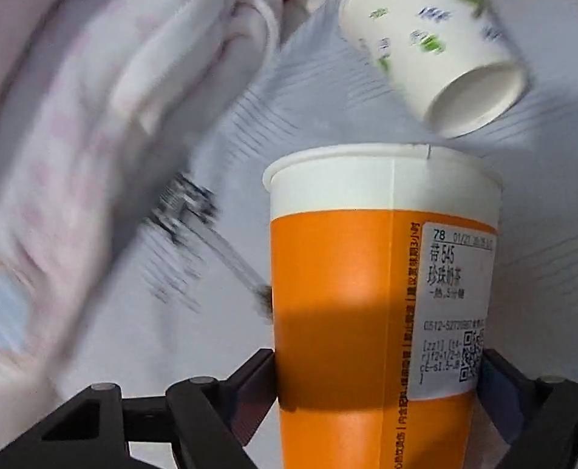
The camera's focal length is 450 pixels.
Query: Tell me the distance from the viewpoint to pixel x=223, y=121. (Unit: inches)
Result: 11 in
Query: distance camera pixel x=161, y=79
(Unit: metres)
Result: 0.24 m
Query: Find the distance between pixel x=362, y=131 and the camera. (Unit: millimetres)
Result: 236 mm
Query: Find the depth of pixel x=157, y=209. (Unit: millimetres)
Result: 276 mm
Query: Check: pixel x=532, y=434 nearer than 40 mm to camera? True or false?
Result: False
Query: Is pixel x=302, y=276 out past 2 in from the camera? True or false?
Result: True
